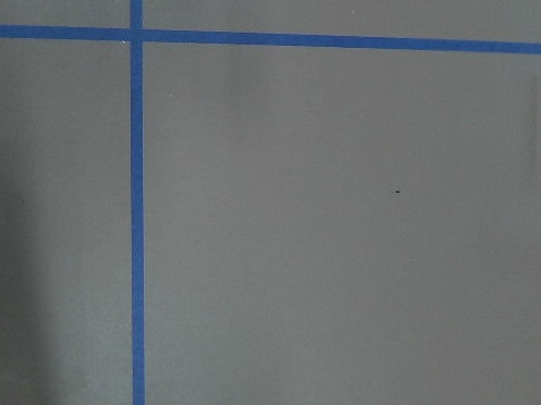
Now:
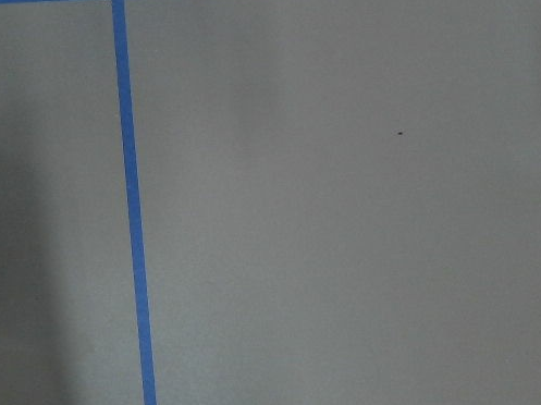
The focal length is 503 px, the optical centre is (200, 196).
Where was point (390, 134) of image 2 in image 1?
[388, 191]
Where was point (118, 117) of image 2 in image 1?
[128, 157]
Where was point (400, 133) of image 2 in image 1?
[397, 191]
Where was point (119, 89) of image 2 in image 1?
[131, 131]
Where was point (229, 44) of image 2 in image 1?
[241, 94]
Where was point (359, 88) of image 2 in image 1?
[362, 146]
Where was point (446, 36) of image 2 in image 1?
[447, 102]
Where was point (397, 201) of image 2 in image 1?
[391, 256]
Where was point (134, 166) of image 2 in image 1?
[140, 206]
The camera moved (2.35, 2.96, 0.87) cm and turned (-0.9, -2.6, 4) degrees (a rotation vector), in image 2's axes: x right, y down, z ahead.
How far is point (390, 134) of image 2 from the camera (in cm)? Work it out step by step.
In image 1: (388, 191)
Lens distortion: small
With the camera's turn undone = (388, 191) rotated by (0.9, 2.6, -4) degrees = (413, 169)
Parallax in y = 169 - 134 = 35 px
Pixels from centre = 169 - 196 = -27 px
Depth = (focal length * move down - pixels from centre * move ahead) / parallax = (503 * 2.96 - (-27) * 0.87) / 35 = (1488.88 - (-23.49)) / 35 = 1512.37 / 35 = 43.2 cm
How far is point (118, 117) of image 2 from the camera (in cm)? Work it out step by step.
In image 1: (128, 157)
Lens distortion: small
With the camera's turn undone = (128, 157) rotated by (0.9, 2.6, -4) degrees = (148, 154)
Parallax in y = 154 - 117 = 37 px
Pixels from centre = 154 - 196 = -42 px
Depth = (focal length * move down - pixels from centre * move ahead) / parallax = (503 * 2.96 - (-42) * 0.87) / 37 = (1488.88 - (-36.54)) / 37 = 1525.42 / 37 = 41.2 cm
